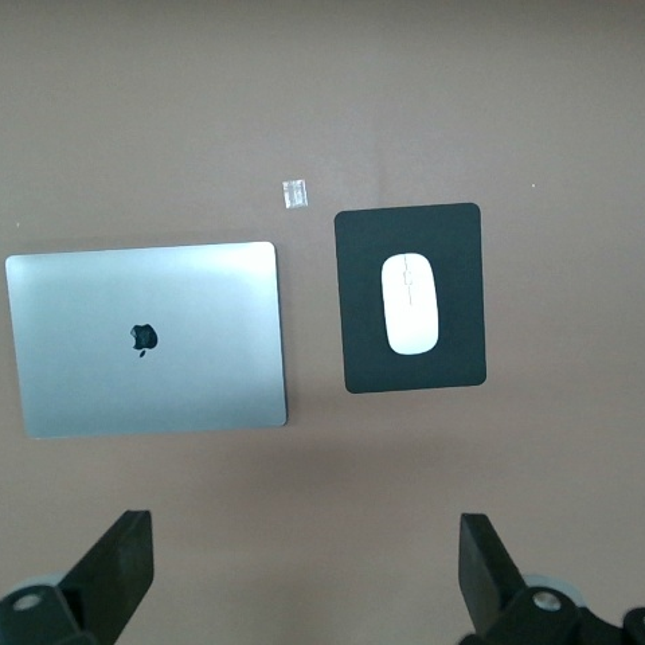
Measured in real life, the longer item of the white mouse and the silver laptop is the silver laptop.
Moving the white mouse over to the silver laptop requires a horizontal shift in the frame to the left.
